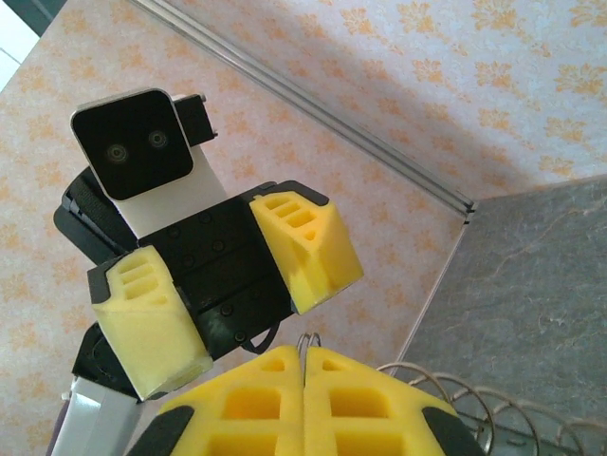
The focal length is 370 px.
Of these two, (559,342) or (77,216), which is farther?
(559,342)

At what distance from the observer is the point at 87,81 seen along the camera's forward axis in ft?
2.381

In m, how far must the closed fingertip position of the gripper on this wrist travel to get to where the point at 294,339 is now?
0.723

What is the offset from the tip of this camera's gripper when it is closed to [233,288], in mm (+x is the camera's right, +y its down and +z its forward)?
(-35, -5, 83)

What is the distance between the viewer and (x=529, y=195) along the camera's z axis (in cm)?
64.0

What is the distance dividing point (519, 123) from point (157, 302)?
0.565 m

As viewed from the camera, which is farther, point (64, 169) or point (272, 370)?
point (64, 169)

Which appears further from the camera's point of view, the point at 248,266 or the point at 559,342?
the point at 559,342

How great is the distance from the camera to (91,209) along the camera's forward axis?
0.777ft

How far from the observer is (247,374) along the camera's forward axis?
7.5 cm

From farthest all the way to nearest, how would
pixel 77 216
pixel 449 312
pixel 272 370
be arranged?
pixel 449 312 > pixel 77 216 > pixel 272 370

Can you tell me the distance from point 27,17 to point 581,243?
3076mm

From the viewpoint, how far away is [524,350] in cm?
48.2

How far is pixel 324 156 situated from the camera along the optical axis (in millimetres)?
807

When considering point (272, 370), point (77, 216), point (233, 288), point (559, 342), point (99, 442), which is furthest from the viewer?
point (559, 342)

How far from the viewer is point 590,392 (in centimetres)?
38.1

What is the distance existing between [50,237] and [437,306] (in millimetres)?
754

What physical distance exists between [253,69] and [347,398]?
2.589ft

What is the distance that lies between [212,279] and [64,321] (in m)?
0.693

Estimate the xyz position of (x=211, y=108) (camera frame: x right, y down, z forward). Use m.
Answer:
(-0.200, -0.241, 0.767)

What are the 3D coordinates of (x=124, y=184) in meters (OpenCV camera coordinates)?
(-0.081, -0.018, 0.164)

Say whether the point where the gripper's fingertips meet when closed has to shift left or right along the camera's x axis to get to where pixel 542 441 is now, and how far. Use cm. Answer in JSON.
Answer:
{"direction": "right", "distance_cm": 25.3}

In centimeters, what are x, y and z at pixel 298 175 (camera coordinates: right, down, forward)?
(-1.9, -10.6, 79.6)

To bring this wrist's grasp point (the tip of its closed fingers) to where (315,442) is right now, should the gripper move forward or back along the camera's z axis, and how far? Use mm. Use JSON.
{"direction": "back", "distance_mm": 38}

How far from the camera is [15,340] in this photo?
0.686 metres

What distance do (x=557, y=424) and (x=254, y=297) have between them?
15.91 inches

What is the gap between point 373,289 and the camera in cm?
81.8
